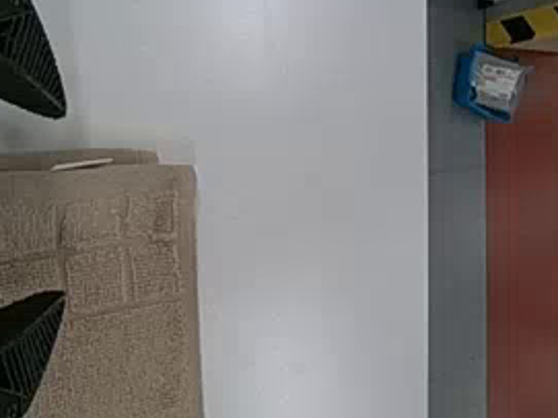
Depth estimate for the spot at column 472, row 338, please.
204.0 centimeters

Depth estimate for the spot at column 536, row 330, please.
244.1 centimeters

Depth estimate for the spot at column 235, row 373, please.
26.8 centimeters

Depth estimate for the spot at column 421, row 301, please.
37.1 centimeters

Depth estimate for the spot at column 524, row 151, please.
221.9 centimeters

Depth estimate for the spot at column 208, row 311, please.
25.4 centimeters

